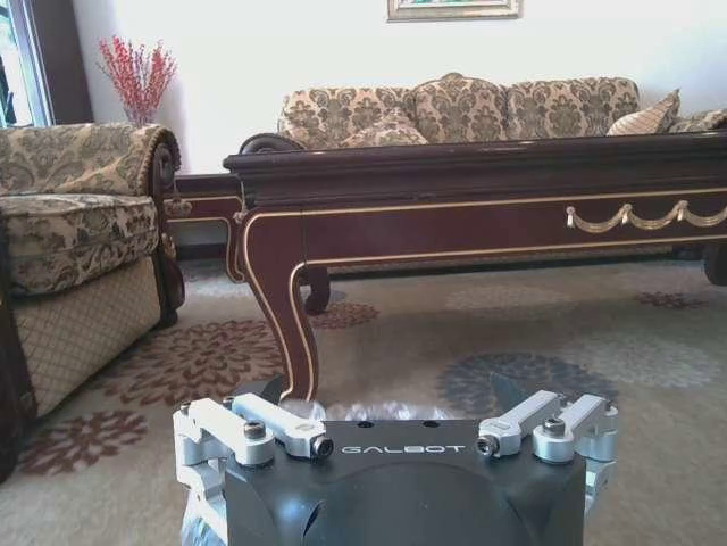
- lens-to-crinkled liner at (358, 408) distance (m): 0.93
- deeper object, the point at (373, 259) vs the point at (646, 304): point at (646, 304)
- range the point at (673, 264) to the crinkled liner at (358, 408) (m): 1.84
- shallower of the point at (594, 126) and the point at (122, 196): point at (122, 196)
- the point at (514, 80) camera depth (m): 2.78
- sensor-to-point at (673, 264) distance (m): 2.04
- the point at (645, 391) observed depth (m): 0.92
